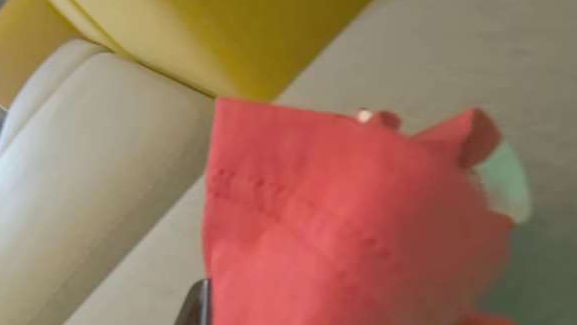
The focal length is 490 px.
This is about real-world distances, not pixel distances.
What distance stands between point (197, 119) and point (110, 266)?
195mm

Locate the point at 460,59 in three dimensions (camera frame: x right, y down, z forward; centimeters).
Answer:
(7.6, -4.4, 24.3)

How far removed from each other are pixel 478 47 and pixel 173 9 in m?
0.329

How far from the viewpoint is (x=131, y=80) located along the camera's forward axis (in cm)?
86.6

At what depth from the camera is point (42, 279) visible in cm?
51.5

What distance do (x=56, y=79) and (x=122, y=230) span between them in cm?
148.3

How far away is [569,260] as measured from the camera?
0.470 ft

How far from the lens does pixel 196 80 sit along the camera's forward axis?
654 millimetres

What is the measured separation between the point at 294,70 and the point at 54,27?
2406 mm

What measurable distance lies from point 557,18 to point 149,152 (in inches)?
17.01

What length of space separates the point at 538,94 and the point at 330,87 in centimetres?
13.4

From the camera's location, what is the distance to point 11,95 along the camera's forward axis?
8.478 feet

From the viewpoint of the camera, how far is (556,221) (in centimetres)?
15.4

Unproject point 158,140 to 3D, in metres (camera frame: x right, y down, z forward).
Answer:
(-0.151, -0.026, 0.570)

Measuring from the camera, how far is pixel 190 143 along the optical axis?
55.0 centimetres

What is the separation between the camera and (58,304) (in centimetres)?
49.7

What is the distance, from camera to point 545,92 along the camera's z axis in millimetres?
195

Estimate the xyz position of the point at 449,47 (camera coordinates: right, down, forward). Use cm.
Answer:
(7.4, -5.2, 25.5)
